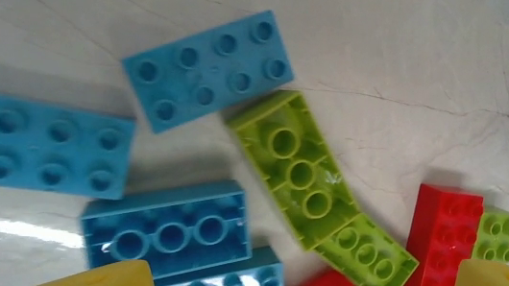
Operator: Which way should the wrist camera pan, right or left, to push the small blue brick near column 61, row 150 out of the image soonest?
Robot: right
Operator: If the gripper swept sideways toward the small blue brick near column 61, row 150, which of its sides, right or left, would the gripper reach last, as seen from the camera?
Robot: left
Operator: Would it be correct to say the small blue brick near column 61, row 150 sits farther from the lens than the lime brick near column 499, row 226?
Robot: no
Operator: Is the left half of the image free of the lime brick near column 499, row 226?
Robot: yes
